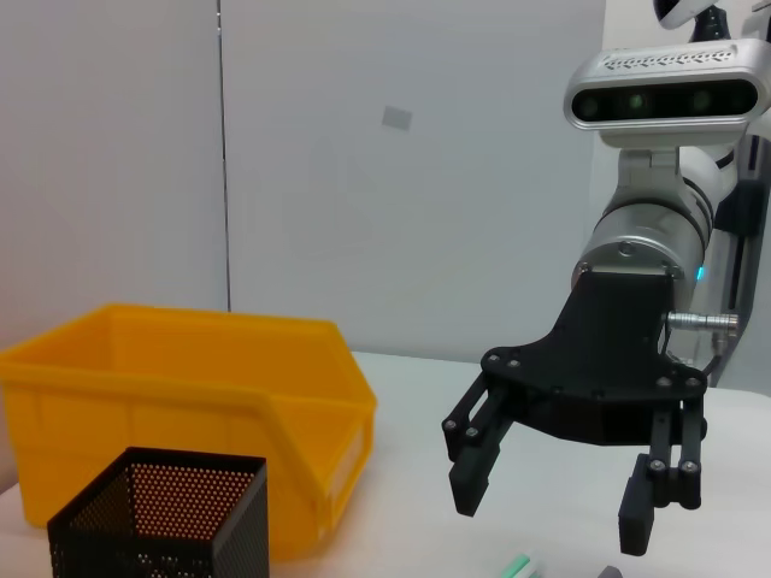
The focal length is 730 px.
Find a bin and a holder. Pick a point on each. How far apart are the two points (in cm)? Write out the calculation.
Bin: pixel (182, 385), depth ≈ 41.4 cm
Holder: pixel (158, 519), depth ≈ 36.8 cm
Offset across the image ≈ 6.1 cm
Depth offset = 41.4 − 36.8 = 4.6 cm
Total distance = √(offset across the image² + depth offset²) = √(6.1² + 4.6²) = 7.6 cm
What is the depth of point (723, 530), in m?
0.494
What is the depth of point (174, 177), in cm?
72.2
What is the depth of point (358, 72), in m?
0.763
